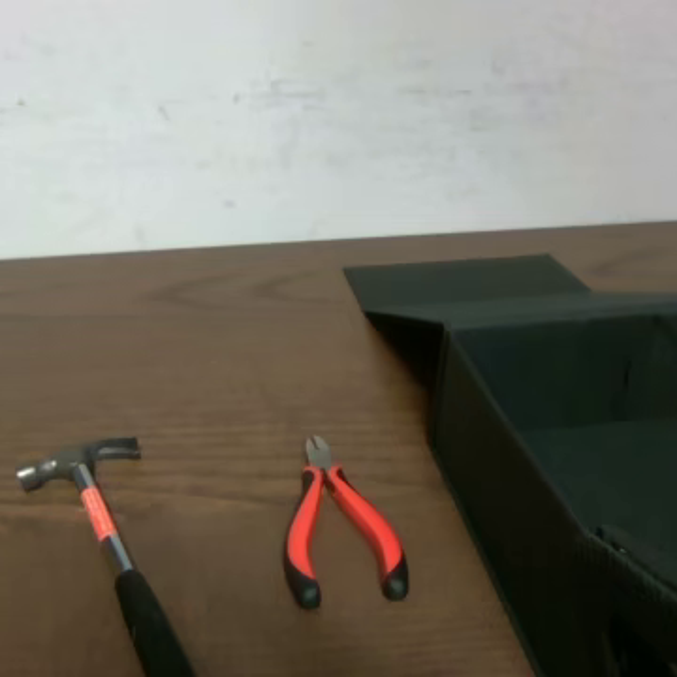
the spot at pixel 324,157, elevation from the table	3.3 inches
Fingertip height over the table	6.6 inches
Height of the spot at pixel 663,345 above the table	2.3 inches
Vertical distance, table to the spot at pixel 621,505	0.0 inches
